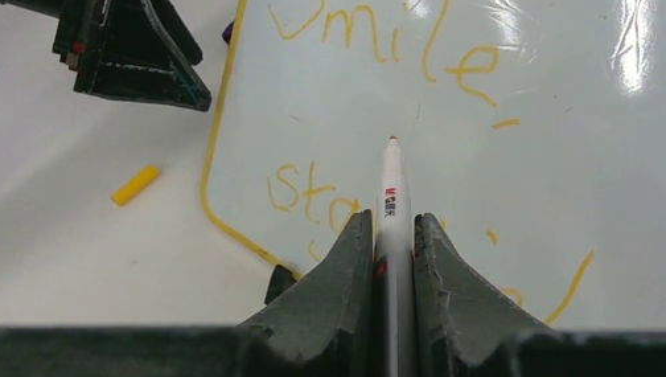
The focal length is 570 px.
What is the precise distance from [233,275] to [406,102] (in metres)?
0.193

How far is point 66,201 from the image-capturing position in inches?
19.72

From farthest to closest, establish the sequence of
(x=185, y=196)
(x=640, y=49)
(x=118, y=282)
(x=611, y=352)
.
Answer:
(x=185, y=196)
(x=118, y=282)
(x=640, y=49)
(x=611, y=352)

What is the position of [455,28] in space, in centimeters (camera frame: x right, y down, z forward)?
(6.9, -9.0, 31.2)

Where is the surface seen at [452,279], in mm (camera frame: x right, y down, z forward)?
(21, 16, 97)

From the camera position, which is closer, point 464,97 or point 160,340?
point 160,340

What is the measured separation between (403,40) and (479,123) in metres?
0.067

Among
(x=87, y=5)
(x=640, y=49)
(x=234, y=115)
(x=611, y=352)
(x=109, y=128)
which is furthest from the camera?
(x=109, y=128)

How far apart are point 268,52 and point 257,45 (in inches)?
0.45

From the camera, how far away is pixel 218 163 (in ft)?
1.428

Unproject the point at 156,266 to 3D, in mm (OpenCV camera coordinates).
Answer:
(-131, 58, 453)

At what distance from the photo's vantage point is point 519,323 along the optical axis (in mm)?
78

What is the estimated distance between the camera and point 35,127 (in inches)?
22.03

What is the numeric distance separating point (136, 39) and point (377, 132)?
0.163 m

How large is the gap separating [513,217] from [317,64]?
157mm

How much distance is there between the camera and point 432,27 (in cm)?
31.9

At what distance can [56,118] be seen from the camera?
565mm

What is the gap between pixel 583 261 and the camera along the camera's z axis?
0.996 ft

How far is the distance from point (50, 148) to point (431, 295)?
1.725ft

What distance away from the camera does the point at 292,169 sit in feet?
1.304

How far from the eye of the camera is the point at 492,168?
0.321 meters

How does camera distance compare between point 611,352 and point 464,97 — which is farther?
point 464,97
